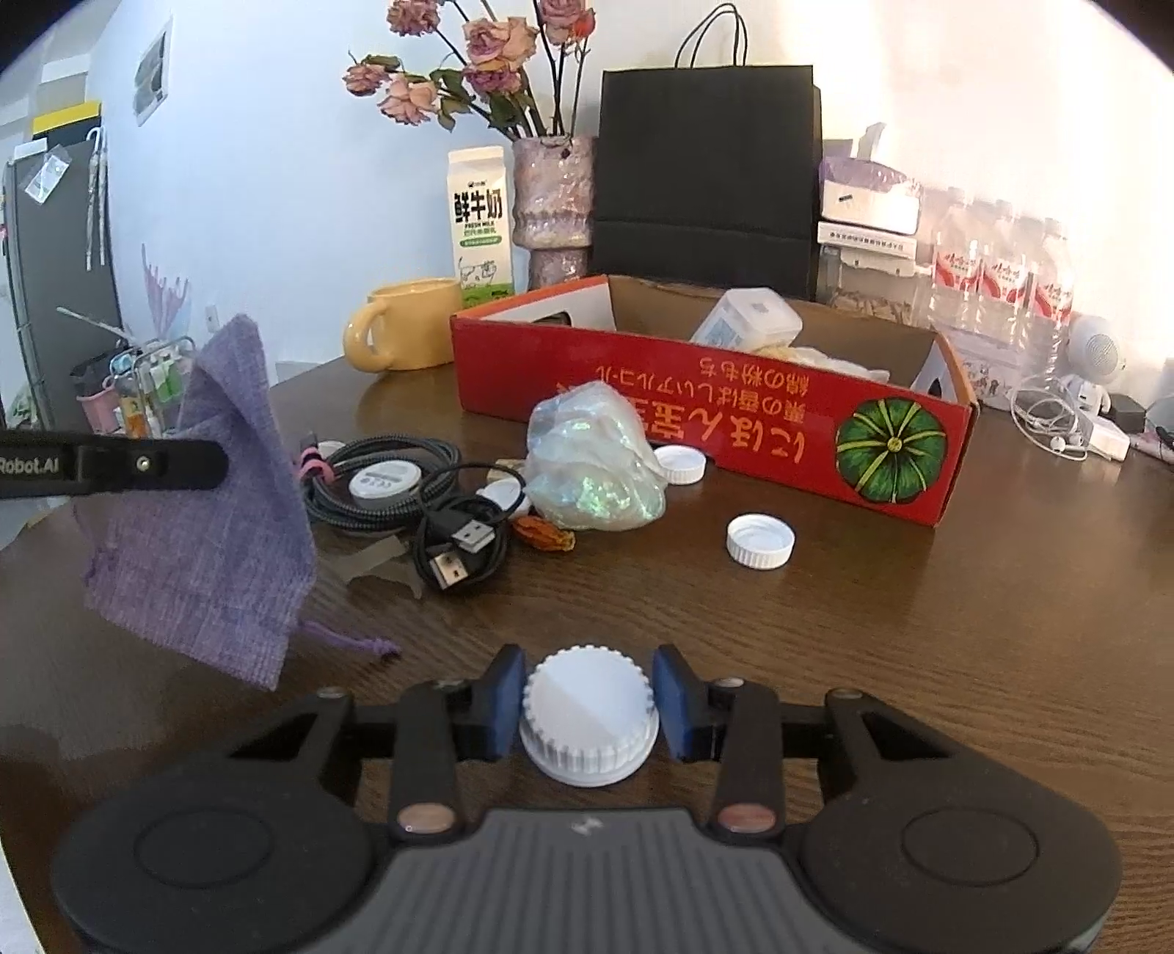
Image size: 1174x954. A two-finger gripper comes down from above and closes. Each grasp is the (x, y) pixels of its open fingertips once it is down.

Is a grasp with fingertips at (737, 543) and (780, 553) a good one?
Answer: No

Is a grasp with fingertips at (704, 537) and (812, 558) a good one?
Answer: Yes

